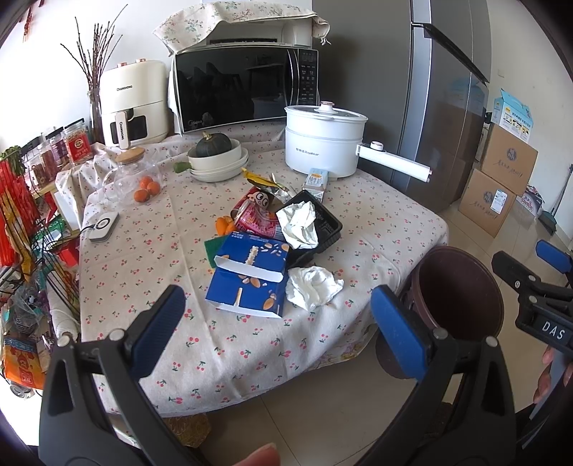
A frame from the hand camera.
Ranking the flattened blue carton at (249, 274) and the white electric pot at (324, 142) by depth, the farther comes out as the white electric pot.
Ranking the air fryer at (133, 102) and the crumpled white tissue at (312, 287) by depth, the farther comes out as the air fryer.
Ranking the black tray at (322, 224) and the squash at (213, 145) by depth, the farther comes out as the squash.
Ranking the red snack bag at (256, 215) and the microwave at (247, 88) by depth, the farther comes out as the microwave.
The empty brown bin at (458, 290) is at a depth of 15.6 in.
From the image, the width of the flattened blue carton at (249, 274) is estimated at 3.9 in.
